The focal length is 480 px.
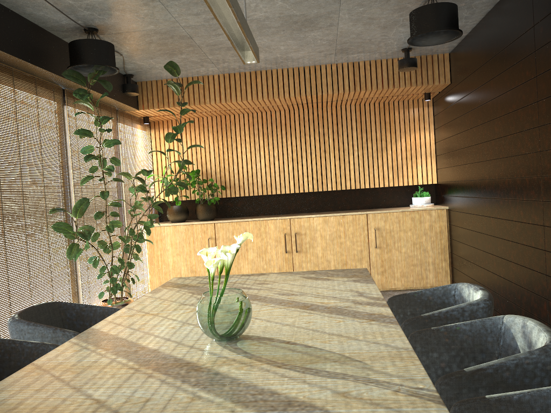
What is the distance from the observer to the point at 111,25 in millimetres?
4882

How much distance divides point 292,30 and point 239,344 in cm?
407

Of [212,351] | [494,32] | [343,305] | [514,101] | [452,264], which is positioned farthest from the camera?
[452,264]

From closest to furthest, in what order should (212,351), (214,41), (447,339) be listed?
1. (212,351)
2. (447,339)
3. (214,41)

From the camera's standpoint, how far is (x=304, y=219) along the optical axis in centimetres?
763

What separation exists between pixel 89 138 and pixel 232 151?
2.84 meters

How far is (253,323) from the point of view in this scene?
2.75 meters

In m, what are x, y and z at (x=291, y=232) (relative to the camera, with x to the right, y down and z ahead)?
(0.25, 0.42, 7.66)

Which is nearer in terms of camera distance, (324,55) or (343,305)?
(343,305)

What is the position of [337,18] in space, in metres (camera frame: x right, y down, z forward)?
(0.66, -2.02, 5.11)

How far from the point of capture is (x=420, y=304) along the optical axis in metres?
3.55

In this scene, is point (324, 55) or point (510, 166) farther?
point (324, 55)

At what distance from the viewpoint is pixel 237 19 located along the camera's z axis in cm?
330

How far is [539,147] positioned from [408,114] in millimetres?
3928

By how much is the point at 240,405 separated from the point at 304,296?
66.9 inches

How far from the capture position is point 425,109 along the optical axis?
7.98 m

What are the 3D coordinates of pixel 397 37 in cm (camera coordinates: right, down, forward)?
(151, -210, 593)

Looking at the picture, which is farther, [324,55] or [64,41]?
[324,55]

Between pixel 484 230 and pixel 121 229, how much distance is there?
16.2 feet

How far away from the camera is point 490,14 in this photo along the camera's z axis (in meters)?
5.17

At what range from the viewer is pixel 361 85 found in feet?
22.8

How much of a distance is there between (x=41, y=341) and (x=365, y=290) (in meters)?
2.25

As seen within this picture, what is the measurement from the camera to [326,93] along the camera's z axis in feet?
23.0
